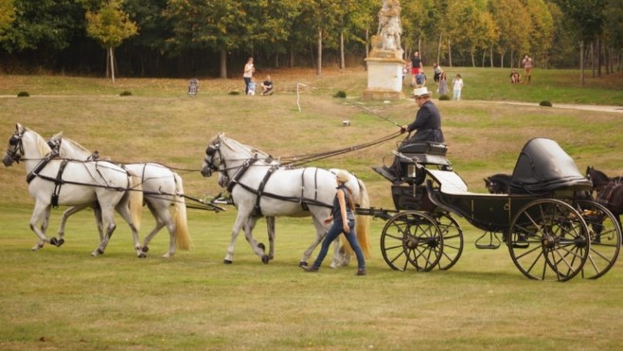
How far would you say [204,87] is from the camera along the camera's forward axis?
233 ft

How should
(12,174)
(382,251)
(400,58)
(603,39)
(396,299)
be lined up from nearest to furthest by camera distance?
(396,299), (382,251), (12,174), (400,58), (603,39)

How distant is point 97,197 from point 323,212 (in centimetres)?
498

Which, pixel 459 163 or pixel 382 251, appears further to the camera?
pixel 459 163

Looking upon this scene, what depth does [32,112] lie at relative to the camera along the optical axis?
4888 centimetres

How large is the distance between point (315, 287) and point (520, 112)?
3542 centimetres

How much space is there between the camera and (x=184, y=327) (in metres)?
13.5

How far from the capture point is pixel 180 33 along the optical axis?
253 feet

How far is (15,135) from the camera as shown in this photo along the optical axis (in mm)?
22984

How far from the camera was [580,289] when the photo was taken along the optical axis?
1659 cm

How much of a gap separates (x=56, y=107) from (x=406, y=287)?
36483 millimetres

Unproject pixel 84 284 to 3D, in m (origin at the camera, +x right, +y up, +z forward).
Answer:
(-3.61, -1.73, 17.28)

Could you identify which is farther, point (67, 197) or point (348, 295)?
point (67, 197)

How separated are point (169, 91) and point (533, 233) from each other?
164 ft

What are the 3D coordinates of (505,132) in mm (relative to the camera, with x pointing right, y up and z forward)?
(8250, 1815, 46312)

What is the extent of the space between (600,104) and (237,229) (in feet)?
138

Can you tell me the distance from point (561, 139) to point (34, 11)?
44149 mm

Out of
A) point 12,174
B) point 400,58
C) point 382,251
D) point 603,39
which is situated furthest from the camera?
point 603,39

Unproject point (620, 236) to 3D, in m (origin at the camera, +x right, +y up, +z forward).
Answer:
(4.72, -0.93, 16.61)

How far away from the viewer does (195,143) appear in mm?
45062

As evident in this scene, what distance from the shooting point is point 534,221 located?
17609 mm

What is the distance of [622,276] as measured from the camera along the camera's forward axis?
18234 mm

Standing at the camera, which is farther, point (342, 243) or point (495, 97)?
point (495, 97)
